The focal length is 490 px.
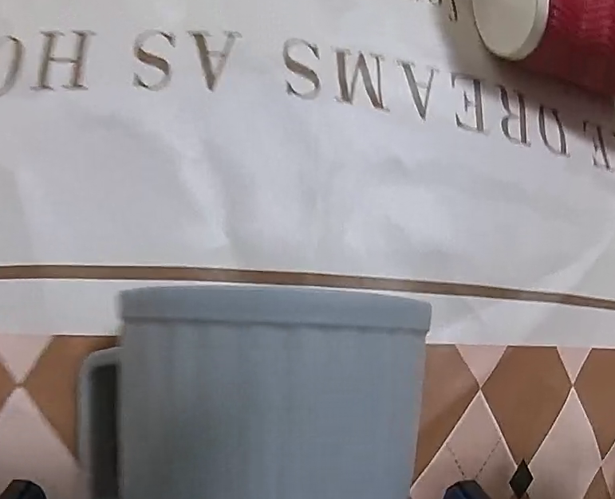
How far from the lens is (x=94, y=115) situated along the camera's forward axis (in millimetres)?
185

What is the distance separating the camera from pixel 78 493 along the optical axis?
0.16 metres

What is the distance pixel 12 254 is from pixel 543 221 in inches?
9.69

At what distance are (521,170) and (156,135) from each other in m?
0.18

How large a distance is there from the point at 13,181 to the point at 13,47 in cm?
6.8

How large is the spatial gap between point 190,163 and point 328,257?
67 mm

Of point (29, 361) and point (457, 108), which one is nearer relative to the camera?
point (29, 361)

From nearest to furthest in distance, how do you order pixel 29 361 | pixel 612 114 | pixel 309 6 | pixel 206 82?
pixel 29 361, pixel 206 82, pixel 309 6, pixel 612 114

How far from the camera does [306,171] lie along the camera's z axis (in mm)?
203

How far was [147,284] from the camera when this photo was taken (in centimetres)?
17.9

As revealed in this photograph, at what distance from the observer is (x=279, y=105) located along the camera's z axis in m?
0.20

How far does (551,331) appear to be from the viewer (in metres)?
0.23

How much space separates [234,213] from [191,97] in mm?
54

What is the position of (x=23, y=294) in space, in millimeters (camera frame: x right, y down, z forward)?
(-109, 14, 166)

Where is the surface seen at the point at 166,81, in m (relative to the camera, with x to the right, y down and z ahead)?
(-0.057, -0.074, 0.195)

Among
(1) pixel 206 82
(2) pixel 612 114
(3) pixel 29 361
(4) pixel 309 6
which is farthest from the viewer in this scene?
(2) pixel 612 114

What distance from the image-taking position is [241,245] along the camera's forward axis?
0.19 metres

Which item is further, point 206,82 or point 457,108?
point 457,108

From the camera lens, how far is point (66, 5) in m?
0.19

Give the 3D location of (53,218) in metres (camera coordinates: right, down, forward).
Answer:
(-0.098, -0.016, 0.174)

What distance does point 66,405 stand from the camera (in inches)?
6.39

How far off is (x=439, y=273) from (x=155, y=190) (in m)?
0.12

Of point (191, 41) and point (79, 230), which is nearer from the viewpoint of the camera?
point (79, 230)
